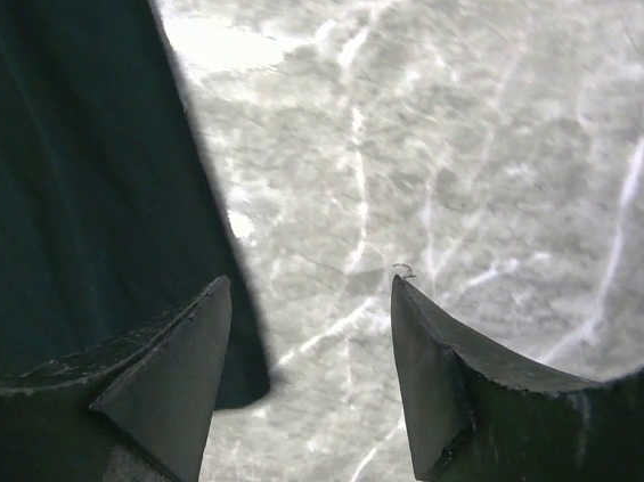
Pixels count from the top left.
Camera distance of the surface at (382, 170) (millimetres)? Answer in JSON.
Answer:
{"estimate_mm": 223}
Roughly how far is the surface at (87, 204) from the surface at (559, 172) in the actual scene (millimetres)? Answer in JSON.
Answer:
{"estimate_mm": 251}
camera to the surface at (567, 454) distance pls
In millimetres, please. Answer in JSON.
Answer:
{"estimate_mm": 46}
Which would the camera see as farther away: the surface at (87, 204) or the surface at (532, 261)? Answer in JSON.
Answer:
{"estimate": "surface at (87, 204)"}
